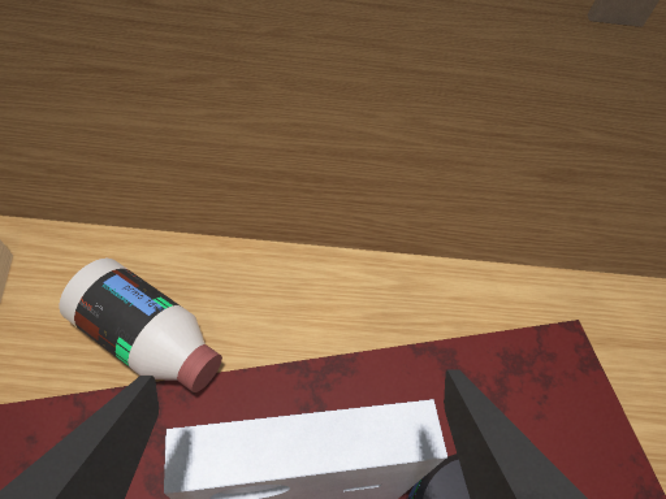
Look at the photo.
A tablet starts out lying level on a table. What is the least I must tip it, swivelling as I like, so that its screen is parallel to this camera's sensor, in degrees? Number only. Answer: 34
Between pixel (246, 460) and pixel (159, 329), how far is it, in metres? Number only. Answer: 0.14
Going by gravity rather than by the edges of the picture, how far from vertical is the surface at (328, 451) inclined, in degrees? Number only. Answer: 90
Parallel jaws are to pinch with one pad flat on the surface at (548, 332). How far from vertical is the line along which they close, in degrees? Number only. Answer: 0
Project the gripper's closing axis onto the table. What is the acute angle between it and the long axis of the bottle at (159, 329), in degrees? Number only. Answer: 35
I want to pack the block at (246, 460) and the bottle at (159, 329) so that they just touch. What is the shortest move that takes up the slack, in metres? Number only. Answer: 0.05
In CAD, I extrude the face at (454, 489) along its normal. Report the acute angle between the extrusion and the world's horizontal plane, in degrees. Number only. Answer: 90
